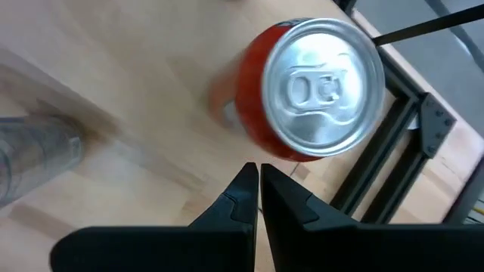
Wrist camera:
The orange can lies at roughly 9.6 centimeters from the camera.
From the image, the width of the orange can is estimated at 6.4 centimeters.
